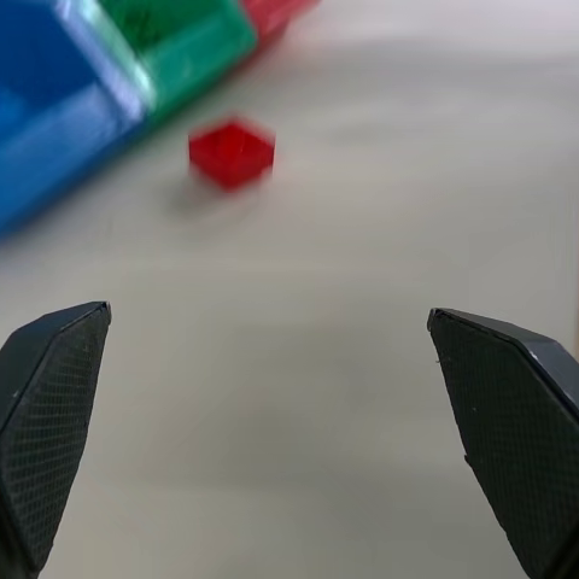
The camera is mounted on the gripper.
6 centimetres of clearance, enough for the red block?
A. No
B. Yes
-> B
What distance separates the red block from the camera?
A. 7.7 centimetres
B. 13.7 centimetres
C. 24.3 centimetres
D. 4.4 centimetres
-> C
